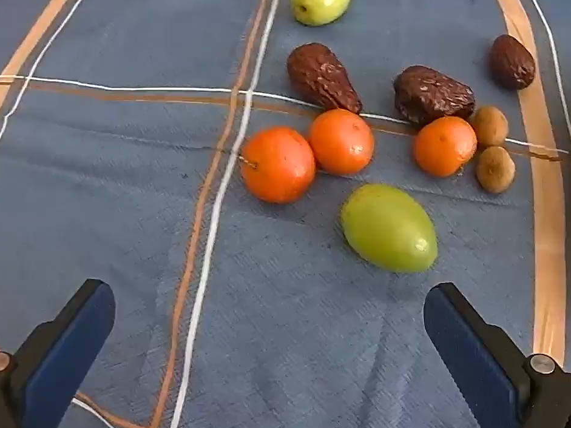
Q: What's the large green fruit located at <386, 227>'s width? In centimeters, please. Just the number.
A: 3.8
Q: What depth does the camera see the large green fruit located at <386, 227> at? In centimeters, please. Just the number.
A: 16.4
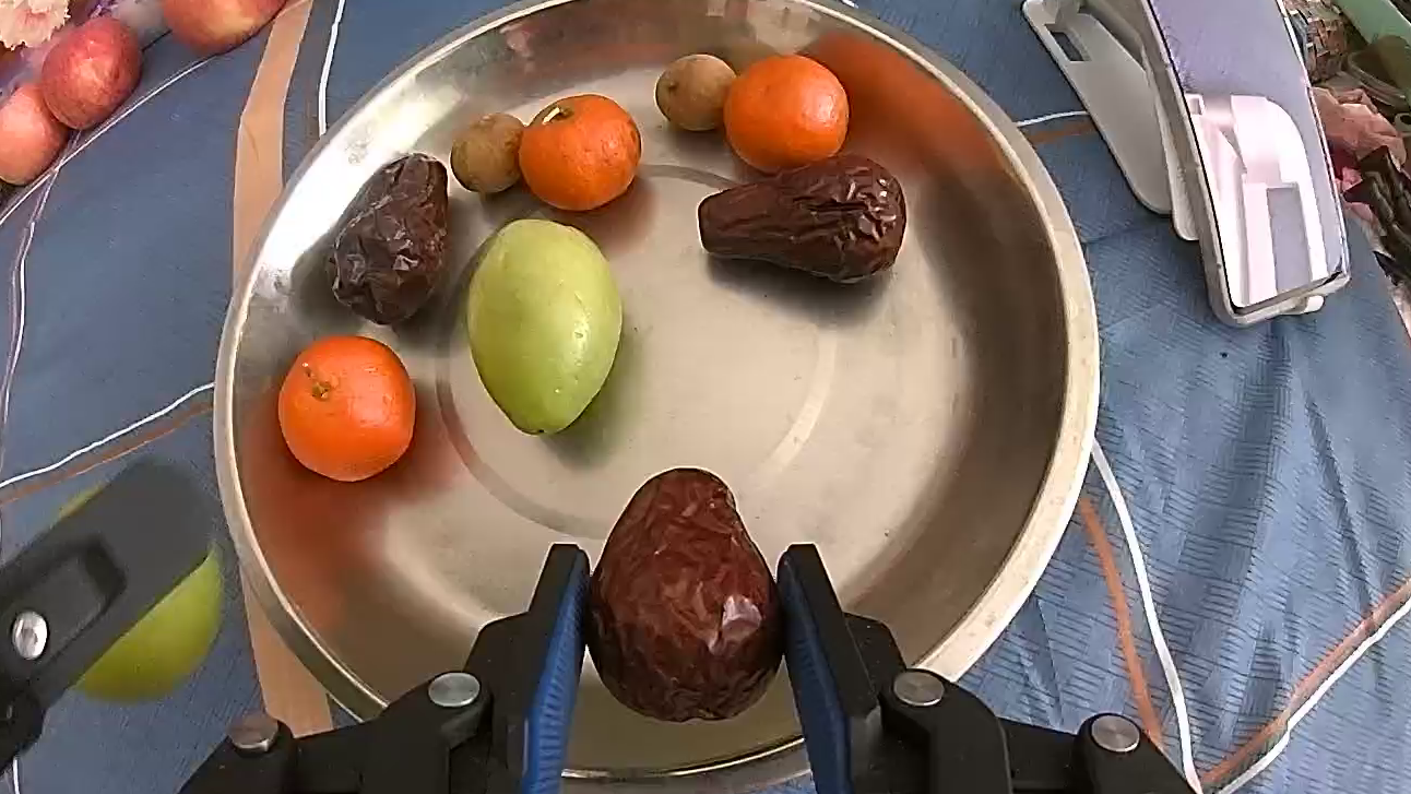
Q: What's the wrinkled brown date located at <682, 625>'s width? In centimeters, please. Just the number.
A: 3.2
Q: What depth does the camera see the steel plate at? In centimeters, please. Just the number.
A: 16.3
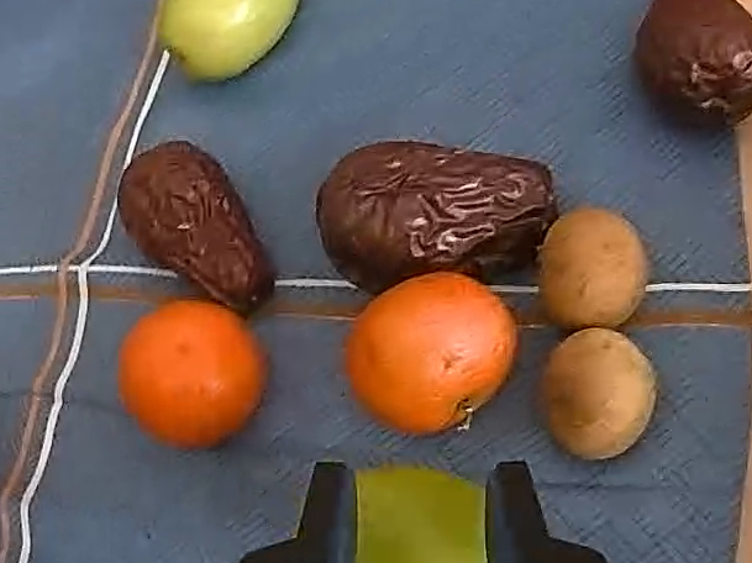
Q: What's the big orange located at <431, 347>'s width? In centimeters, please. Just the number.
A: 3.5
Q: What depth does the camera see the big orange located at <431, 347> at? In centimeters, please. Just the number.
A: 14.9
